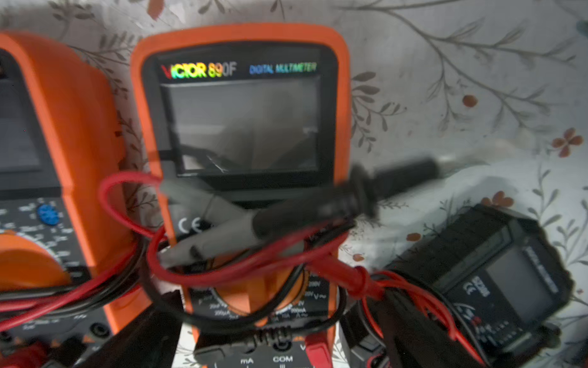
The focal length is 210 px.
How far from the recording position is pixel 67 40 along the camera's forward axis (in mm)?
106

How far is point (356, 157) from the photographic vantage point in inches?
5.10

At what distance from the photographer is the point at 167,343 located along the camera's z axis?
86 mm

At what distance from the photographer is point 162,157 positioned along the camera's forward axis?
85 mm

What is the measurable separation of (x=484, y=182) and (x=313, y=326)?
0.13 meters

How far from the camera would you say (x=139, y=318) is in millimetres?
76

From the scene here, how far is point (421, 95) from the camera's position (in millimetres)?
121

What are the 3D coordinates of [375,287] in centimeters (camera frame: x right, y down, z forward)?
(3.4, 4.1, 9.3)

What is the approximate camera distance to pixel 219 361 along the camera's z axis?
0.12 meters

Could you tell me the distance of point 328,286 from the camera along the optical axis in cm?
10.2

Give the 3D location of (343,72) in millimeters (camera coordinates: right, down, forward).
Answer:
(18, -38, 79)

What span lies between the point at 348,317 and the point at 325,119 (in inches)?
4.49

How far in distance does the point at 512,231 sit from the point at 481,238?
0.01 metres

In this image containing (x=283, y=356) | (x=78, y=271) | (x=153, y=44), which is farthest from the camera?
(x=283, y=356)

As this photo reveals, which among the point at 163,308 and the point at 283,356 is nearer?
the point at 163,308

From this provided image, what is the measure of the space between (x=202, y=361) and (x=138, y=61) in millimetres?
126

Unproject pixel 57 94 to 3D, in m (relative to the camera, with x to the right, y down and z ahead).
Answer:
(-0.098, -0.035, 0.082)

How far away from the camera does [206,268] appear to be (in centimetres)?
8.8

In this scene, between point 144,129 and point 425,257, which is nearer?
point 144,129

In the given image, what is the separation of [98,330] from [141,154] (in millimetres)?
93

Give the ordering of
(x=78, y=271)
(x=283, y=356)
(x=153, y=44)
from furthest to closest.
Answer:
(x=283, y=356) > (x=78, y=271) > (x=153, y=44)

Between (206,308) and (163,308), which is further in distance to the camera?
(206,308)

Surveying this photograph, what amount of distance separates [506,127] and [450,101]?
0.122ft
